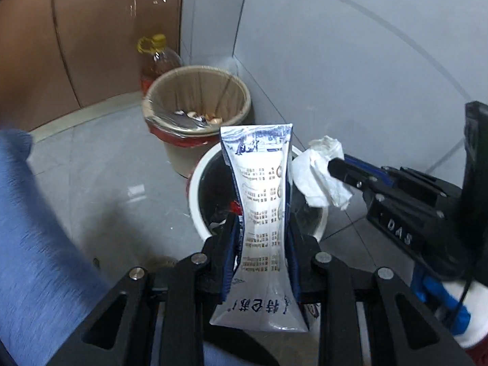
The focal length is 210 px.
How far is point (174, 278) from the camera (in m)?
0.061
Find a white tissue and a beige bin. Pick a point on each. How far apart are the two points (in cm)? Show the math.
White tissue: at (323, 190), depth ≈ 19.7 cm
Beige bin: at (201, 89), depth ≈ 60.0 cm
Difference across the image ≈ 35.9 cm
Depth difference = 60.0 - 19.7 = 40.3 cm
Straight-line distance = √(difference across the image² + depth difference²) = √(35.9² + 40.3²) = 54.0 cm
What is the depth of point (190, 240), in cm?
54.6
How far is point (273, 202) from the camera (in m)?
0.115
